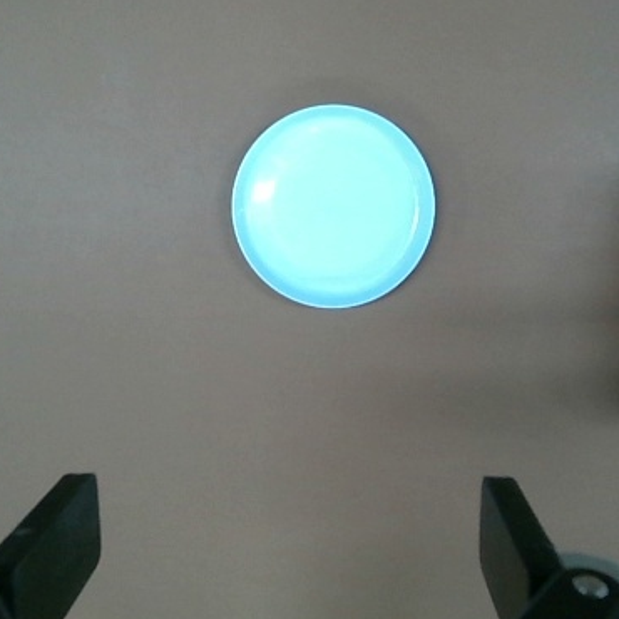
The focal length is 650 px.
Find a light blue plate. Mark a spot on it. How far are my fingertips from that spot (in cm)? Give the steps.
Where the fingertips would meet: pixel (289, 513), depth ≈ 16.4 cm
Light blue plate: pixel (333, 198), depth ≈ 60.7 cm
Ahead = object depth - fingertip depth = 60.7 - 16.4 = 44.3 cm
Right of the fingertips ≈ 1.4 cm
Down from the fingertips ≈ -12.8 cm
Straight-line distance = √(ahead² + right² + down²) = √(44.3² + 1.4² + (-12.8)²) = 46.1 cm
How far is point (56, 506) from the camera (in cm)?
13.2
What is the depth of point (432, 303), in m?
0.618
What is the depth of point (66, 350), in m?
0.619
